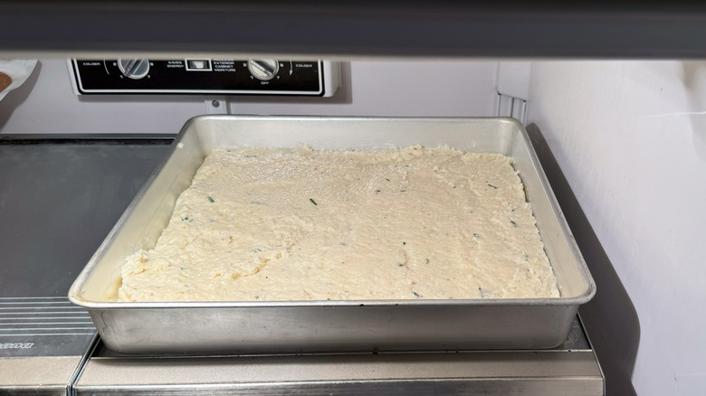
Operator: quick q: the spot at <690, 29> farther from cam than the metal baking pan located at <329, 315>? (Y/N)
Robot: N.
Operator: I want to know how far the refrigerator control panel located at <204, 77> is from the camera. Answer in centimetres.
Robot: 81.3 cm from the camera.
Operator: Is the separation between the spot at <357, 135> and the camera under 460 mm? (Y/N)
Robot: N.
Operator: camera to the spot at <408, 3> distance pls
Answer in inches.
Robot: Close to 12.9 in.
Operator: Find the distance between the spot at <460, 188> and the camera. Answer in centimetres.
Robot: The spot at <460, 188> sits about 74.2 cm away.
